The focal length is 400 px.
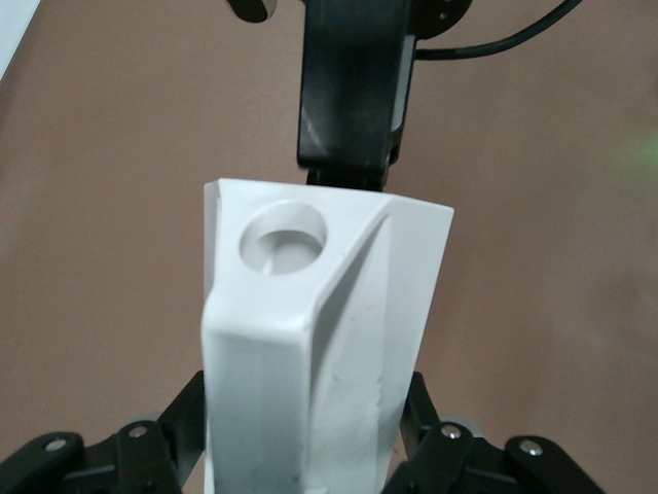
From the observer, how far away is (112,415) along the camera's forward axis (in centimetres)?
51.7

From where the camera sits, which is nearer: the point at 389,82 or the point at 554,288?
the point at 389,82

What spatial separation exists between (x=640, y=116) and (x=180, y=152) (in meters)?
0.696

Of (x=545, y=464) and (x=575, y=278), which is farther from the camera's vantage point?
(x=575, y=278)

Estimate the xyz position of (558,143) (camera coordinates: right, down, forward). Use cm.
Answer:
(34.3, -16.3, 59.8)

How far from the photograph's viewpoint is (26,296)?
523 mm

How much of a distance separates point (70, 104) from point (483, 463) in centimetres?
65.9

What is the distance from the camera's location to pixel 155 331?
20.91 inches

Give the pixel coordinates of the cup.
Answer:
[320, 341]

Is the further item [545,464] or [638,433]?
[638,433]

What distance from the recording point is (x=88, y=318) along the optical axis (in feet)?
1.727

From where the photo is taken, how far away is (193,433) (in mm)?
136

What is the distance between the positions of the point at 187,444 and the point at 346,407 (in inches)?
2.13

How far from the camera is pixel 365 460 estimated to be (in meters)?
0.144

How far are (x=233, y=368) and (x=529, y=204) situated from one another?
58.8 cm

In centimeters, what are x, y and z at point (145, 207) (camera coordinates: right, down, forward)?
(-25.7, -6.1, 54.6)

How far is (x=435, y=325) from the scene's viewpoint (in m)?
0.557

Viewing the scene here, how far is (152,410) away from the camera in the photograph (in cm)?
52.1
